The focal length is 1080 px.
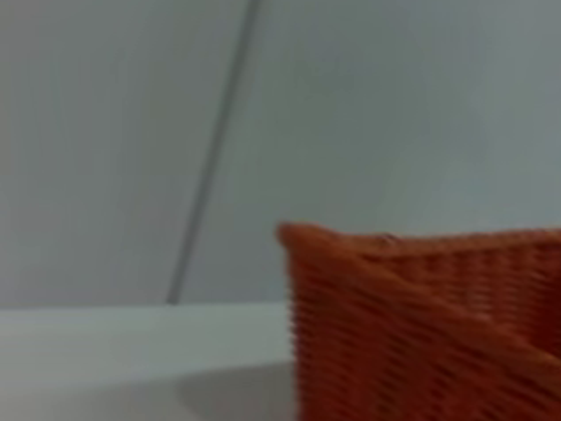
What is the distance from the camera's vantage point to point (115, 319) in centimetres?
62.9

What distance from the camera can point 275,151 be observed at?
0.664m

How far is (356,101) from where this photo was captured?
68.8cm

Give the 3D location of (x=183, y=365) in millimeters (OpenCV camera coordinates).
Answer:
(-54, 86, 598)

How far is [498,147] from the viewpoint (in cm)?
78.6

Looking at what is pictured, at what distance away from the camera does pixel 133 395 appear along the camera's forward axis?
1.800ft

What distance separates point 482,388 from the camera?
44.1cm

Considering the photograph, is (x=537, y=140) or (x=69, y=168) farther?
(x=537, y=140)

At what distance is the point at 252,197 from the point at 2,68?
203 mm

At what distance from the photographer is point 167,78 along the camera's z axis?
587 mm

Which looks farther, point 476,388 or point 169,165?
point 169,165

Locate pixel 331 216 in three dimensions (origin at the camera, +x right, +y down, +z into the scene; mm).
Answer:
(33, 4, 708)

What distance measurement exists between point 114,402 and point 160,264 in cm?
12.7

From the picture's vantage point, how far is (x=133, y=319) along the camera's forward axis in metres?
0.638

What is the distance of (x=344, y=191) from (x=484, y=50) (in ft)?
0.445

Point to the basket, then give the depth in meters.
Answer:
(524, 402), 0.428 meters

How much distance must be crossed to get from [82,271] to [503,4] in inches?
13.11
